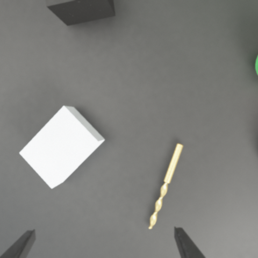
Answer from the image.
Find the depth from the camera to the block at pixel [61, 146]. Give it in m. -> Approx. 0.215 meters
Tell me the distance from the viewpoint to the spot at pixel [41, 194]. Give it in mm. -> Approx. 243 millimeters
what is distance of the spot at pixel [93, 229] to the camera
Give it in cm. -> Approx. 23.8 centimeters
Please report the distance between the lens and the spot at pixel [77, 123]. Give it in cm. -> Approx. 21.3 centimeters
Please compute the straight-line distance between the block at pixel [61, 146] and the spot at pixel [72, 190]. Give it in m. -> Approx. 0.046 meters
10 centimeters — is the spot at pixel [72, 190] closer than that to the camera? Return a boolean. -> False
